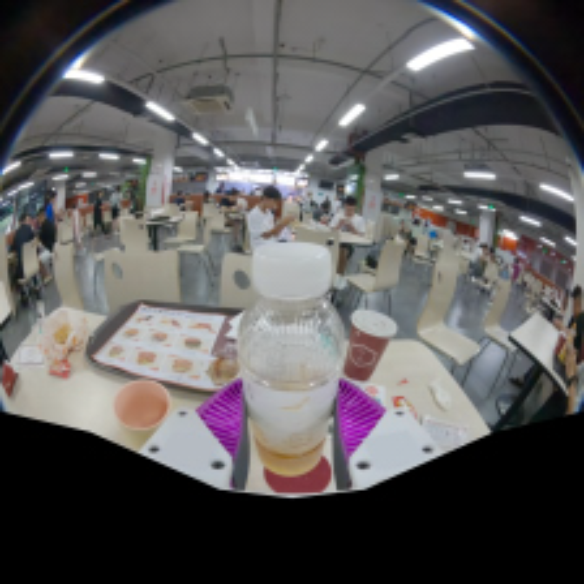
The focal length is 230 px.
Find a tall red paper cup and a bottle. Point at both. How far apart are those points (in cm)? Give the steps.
Tall red paper cup: at (371, 332), depth ≈ 37.4 cm
Bottle: at (290, 342), depth ≈ 9.4 cm
Difference in the image plane ≈ 14.6 cm
Depth difference = 37.4 - 9.4 = 28.0 cm
Total distance = sqrt(difference in the image plane^2 + depth difference^2) = sqrt(14.6^2 + 28.0^2) = 31.6 cm
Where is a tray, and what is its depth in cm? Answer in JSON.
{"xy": [116, 321], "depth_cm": 44.0}
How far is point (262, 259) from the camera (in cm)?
8.8
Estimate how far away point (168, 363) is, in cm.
37.8
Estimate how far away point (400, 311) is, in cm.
270.1
